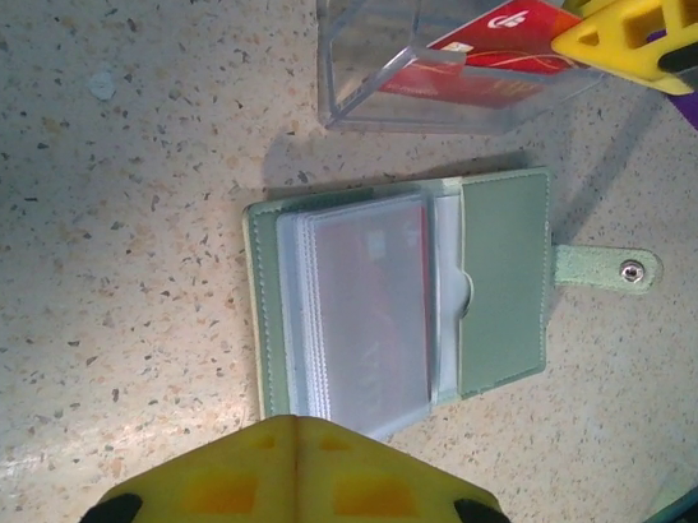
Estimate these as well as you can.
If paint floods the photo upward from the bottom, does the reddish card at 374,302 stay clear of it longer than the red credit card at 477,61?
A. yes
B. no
B.
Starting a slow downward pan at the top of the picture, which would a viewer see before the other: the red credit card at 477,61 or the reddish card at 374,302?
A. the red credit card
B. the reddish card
A.
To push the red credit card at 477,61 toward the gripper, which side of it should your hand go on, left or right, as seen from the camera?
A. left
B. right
B.
